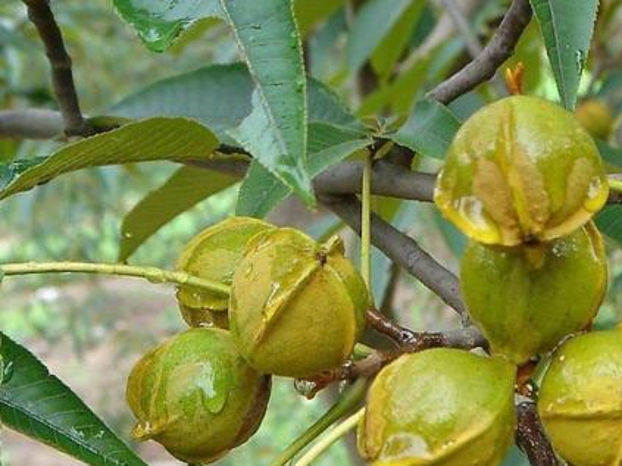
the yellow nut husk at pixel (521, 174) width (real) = 3.2 cm
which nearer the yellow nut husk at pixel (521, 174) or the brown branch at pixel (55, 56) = the yellow nut husk
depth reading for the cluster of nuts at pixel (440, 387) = 35.9 cm
